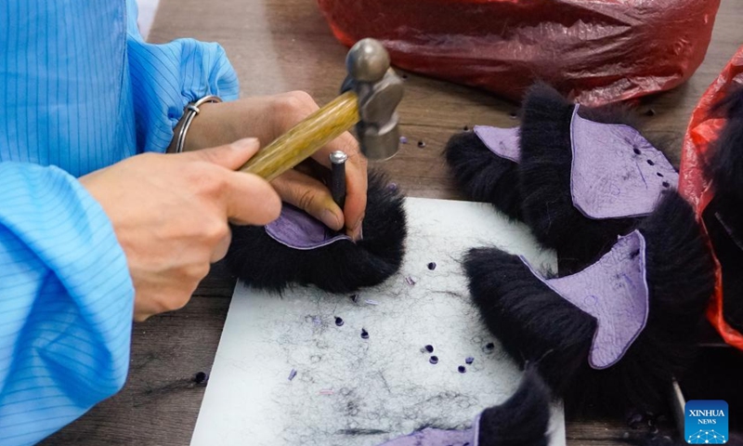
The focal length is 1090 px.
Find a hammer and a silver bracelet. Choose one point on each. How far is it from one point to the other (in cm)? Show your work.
Hammer: pixel (343, 113), depth ≈ 73.9 cm
Silver bracelet: pixel (189, 118), depth ≈ 93.8 cm
Offset in the image plane ≈ 13.9 cm
Depth offset = 93.8 − 73.9 = 19.9 cm
Straight-line distance = √(offset in the image plane² + depth offset²) = √(13.9² + 19.9²) = 24.3 cm
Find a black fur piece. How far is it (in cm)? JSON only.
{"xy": [574, 329], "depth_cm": 79.5}
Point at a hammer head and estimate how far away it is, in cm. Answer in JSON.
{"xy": [374, 98], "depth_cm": 72.8}
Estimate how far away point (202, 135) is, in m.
0.928
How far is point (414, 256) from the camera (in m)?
0.947
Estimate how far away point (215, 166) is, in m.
0.736
